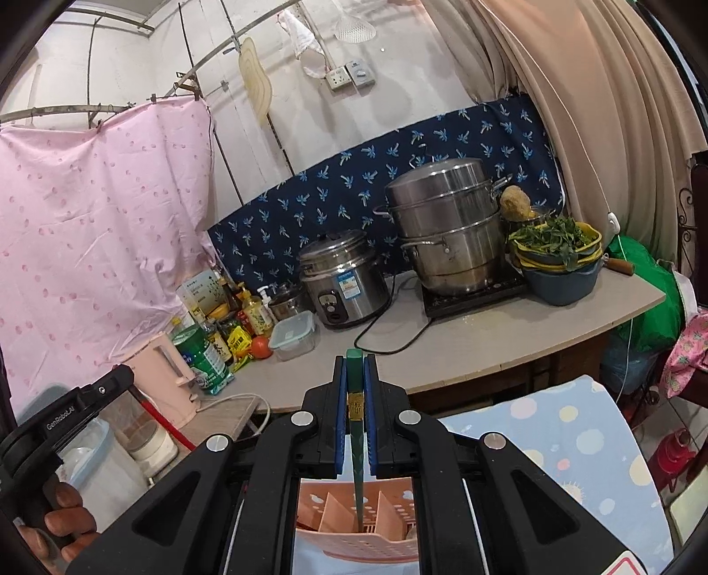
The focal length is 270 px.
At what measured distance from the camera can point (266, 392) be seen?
678 mm

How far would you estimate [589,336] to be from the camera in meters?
0.402

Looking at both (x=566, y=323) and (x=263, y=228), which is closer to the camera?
(x=566, y=323)

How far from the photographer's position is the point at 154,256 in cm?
82.7

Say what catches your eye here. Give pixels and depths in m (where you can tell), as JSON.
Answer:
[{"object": "pink utensil holder", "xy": [354, 546]}, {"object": "pale blue cloth", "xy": [571, 438], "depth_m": 0.270}, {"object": "green chopstick", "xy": [357, 456]}]

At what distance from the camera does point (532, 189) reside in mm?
736

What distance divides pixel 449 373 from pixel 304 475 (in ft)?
1.604

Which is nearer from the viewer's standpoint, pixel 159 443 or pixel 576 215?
pixel 159 443

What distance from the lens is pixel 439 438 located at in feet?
0.218

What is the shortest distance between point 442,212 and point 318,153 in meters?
0.673

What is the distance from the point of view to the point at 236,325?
0.949 m

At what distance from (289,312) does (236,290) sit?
270mm

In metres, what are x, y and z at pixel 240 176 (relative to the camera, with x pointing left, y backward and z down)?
(0.522, -1.082, -0.549)

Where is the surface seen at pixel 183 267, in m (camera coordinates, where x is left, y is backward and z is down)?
(0.719, -0.978, -0.125)

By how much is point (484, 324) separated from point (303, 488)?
0.515 meters

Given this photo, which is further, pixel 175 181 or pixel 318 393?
pixel 175 181

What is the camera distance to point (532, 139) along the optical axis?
2.225 ft

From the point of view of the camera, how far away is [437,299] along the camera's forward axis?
0.703 m
